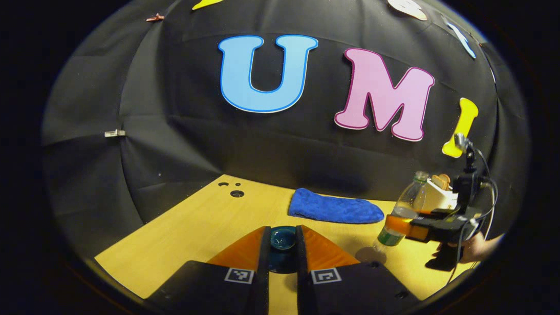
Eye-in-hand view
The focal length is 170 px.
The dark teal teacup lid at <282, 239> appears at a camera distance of 12.6 cm.
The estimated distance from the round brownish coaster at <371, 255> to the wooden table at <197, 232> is 48.3 cm.
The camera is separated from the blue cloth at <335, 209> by 54.9 cm.
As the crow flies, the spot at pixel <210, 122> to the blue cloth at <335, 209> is 58.8 cm.
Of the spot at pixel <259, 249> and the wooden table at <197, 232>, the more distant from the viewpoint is the wooden table at <197, 232>.
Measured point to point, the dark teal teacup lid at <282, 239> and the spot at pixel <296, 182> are 52.5 cm apart.
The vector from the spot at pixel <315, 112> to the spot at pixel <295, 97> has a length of 8.6 cm.
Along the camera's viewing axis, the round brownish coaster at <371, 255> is 32.3 cm out.
